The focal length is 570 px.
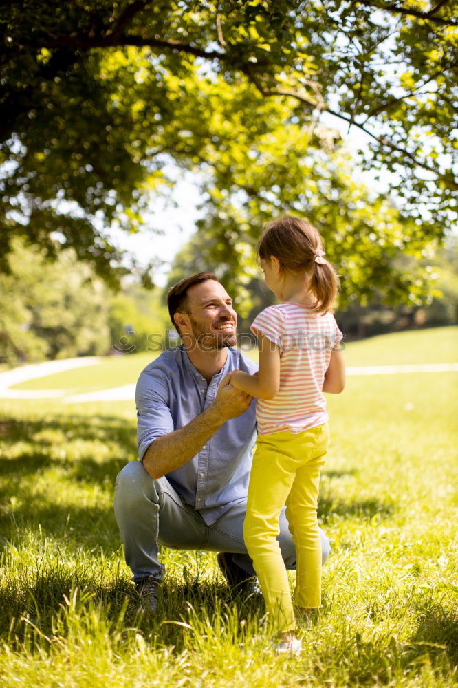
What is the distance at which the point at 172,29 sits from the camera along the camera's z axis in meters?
4.38

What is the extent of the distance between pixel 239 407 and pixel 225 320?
515mm

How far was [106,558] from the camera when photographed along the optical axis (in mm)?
2986

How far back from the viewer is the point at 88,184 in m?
6.61

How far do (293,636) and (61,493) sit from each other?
277 centimetres

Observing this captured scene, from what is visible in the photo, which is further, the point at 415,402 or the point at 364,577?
the point at 415,402

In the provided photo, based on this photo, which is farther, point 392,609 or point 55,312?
point 55,312

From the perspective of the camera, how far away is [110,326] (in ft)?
165

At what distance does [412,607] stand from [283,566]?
717mm

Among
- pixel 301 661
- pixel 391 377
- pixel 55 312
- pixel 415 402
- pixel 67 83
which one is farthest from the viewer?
pixel 55 312

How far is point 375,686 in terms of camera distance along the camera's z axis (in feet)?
6.17

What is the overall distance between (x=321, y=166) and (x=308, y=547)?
17.5 ft

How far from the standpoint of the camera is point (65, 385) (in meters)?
23.0

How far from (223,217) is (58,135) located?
242 centimetres

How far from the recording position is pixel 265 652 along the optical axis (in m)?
1.97

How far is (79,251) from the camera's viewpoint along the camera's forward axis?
25.8 ft

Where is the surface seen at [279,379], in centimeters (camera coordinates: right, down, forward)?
(20, 14, 229)

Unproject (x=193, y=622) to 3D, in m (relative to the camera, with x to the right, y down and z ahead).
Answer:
(-0.13, 1.05, 2.14)

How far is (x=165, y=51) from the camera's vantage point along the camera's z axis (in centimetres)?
471

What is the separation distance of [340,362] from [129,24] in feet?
9.86

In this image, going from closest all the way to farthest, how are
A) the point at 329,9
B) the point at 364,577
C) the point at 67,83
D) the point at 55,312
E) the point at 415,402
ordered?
the point at 364,577 → the point at 329,9 → the point at 67,83 → the point at 415,402 → the point at 55,312

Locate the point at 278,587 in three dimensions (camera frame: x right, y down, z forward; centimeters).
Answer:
(18, 91, 212)

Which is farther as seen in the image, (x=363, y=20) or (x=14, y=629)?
(x=363, y=20)
